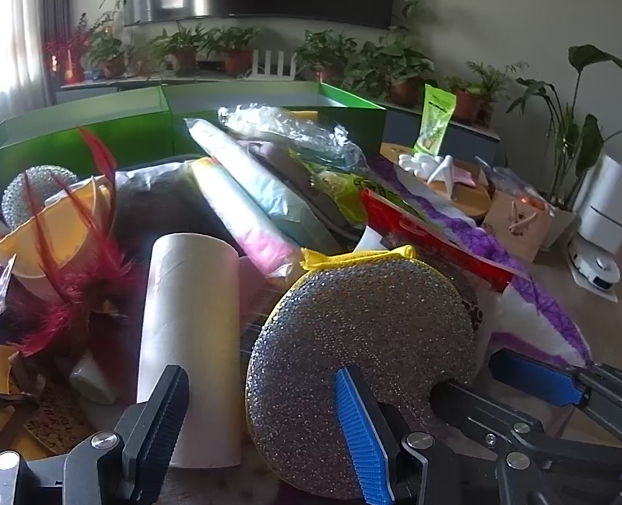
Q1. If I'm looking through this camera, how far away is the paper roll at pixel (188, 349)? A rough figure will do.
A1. 12 cm

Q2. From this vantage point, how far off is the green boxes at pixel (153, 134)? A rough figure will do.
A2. 33 cm

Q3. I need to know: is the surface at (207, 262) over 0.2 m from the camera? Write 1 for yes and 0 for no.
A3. 0

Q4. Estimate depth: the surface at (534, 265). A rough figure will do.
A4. 132 cm

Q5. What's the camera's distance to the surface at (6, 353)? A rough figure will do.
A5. 11 cm

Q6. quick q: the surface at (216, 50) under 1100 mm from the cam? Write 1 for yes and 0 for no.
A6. 0

